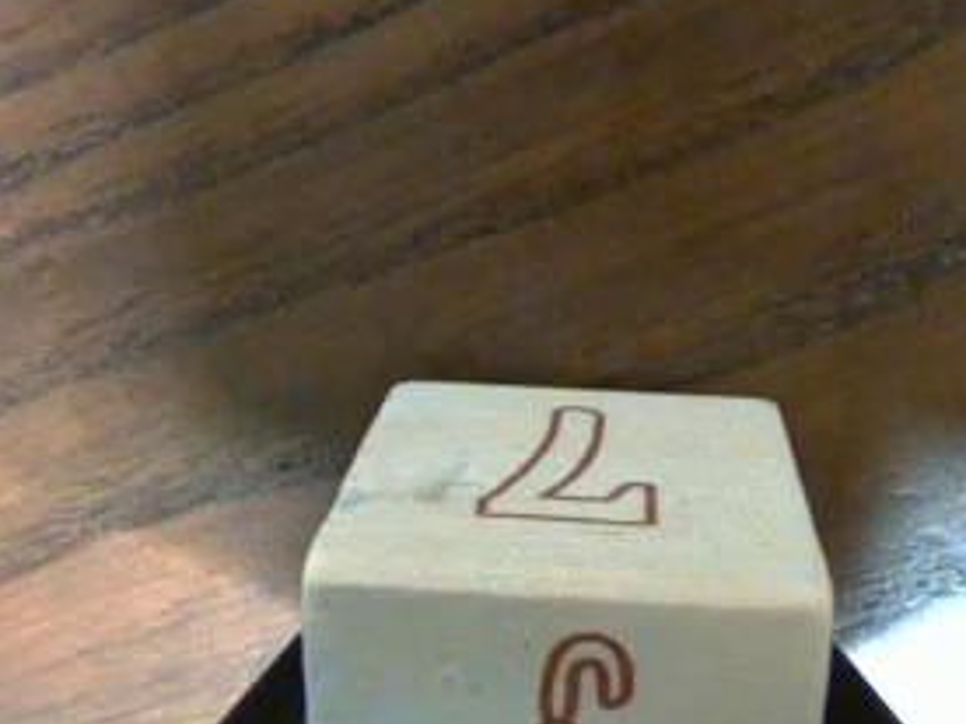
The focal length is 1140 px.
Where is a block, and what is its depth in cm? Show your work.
Pixel: (565, 568)
Endpoints: (306, 659), (827, 659)
Size in the image = 827 − 306 = 521 px
True size ≈ 3.3 cm
Depth = focal length × true size ÷ size in the image = 1140 × 3.3 ÷ 521 = 7.2 cm
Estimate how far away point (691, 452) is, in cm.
8.4
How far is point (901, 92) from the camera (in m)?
0.083
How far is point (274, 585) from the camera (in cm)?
10.4
